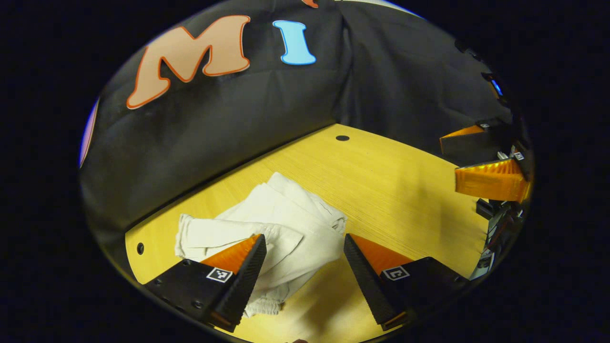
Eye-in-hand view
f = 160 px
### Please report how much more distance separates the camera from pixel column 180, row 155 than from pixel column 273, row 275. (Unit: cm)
Pixel column 180, row 155 is farther by 16 cm.

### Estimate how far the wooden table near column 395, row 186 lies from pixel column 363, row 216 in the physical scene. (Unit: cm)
Roughly 15 cm in a straight line.

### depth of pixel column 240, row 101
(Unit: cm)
Roughly 37 cm.

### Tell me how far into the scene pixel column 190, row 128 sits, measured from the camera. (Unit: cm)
That's 30 cm.

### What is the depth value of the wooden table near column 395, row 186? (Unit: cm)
That's 35 cm.

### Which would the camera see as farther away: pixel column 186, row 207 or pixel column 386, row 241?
The more distant is pixel column 186, row 207.

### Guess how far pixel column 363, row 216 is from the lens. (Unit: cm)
29 cm.

